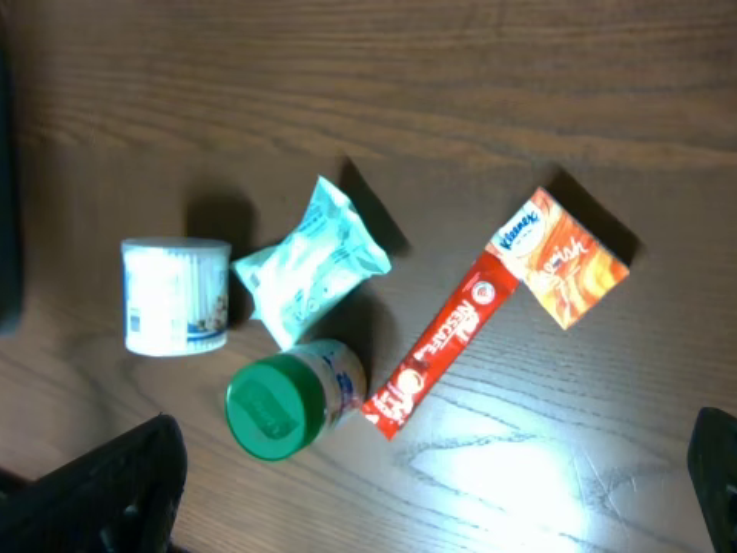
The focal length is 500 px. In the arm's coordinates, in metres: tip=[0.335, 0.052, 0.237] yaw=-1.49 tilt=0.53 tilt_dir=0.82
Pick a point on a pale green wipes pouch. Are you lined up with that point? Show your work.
Pale green wipes pouch: at (298, 275)
Spot straight below the gripper: (563, 318)
Offset right in the image ~ -0.190 m
Offset up in the image ~ 0.020 m
Image right, in the arm's axes = (cos(yaw), sin(yaw)) = (cos(-1.49), sin(-1.49)) = (0.081, -0.997)
Image up, in the arm's axes = (-sin(yaw), cos(yaw)) = (0.997, 0.081)
Move = offset right * image right + offset up * image up = -0.190 * (0.081, -0.997) + 0.020 * (0.997, 0.081) = (0.005, 0.191) m
New position = tip + move = (0.335, 0.052) + (0.005, 0.191) = (0.340, 0.243) m
Length of the move = sqrt(0.005**2 + 0.191**2) = 0.191 m
Lined up (within 0.02 m)? 0.191 >= 0.02, so no
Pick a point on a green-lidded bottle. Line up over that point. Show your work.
Green-lidded bottle: at (295, 392)
Spot straight below the gripper: (563, 318)
Offset right in the image ~ -0.156 m
Offset up in the image ~ -0.050 m
Image right, in the arm's axes = (cos(yaw), sin(yaw)) = (cos(-1.49), sin(-1.49)) = (0.081, -0.997)
Image up, in the arm's axes = (-sin(yaw), cos(yaw)) = (0.997, 0.081)
Move = offset right * image right + offset up * image up = -0.156 * (0.081, -0.997) + (-0.050) * (0.997, 0.081) = (-0.062, 0.151) m
New position = tip + move = (0.335, 0.052) + (-0.062, 0.151) = (0.273, 0.203) m
Length of the move = sqrt((-0.062)**2 + 0.151**2) = 0.163 m
Lined up to begin with (within 0.02 m)? 0.163 >= 0.02, so no
